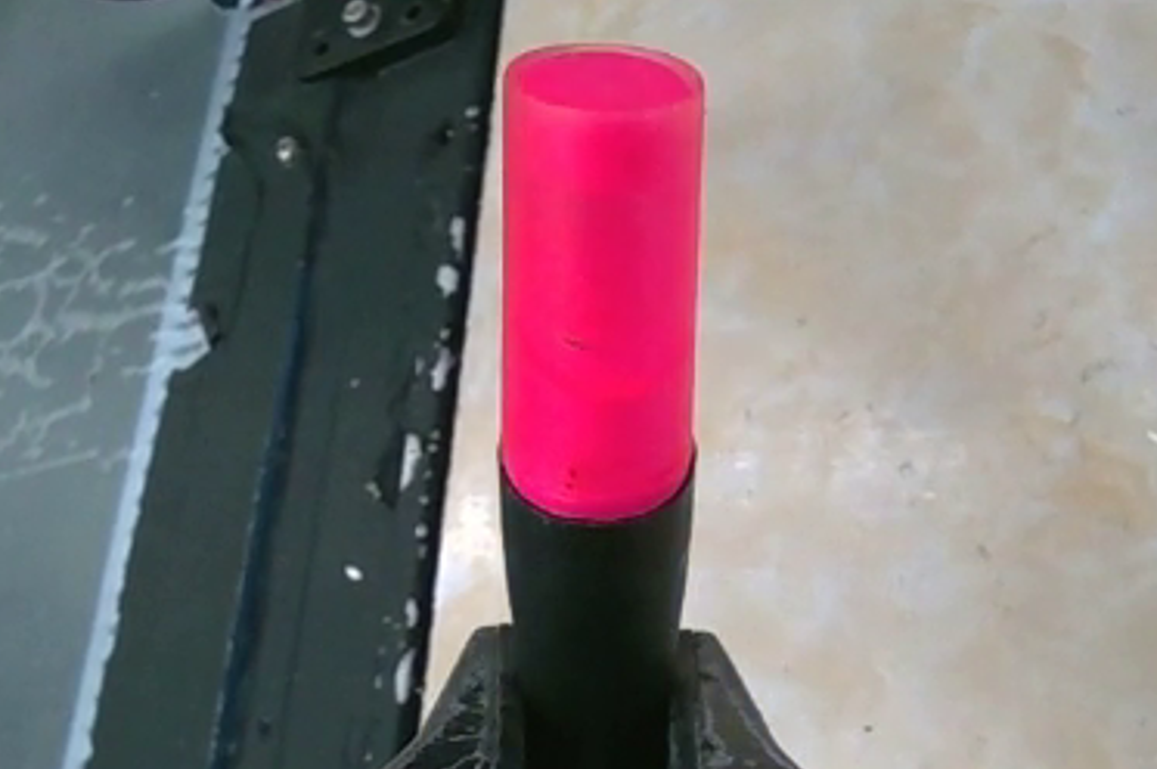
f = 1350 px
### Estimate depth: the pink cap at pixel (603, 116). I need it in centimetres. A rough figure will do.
9 centimetres

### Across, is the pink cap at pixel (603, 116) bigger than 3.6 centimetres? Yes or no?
no

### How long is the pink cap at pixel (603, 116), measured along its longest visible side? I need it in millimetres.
36 millimetres

